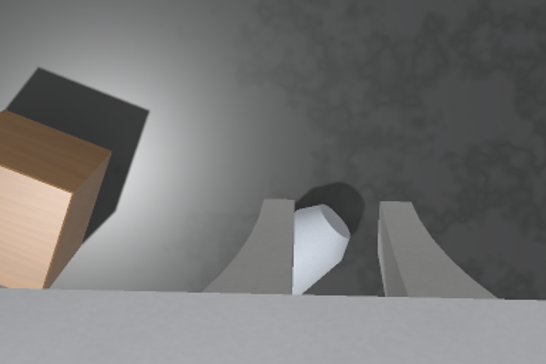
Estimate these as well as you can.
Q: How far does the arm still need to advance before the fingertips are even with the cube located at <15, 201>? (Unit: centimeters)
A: Estimated 6.2 centimeters.
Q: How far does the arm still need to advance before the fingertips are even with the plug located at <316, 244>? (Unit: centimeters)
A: Estimated 7.5 centimeters.
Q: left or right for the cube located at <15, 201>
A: Left!
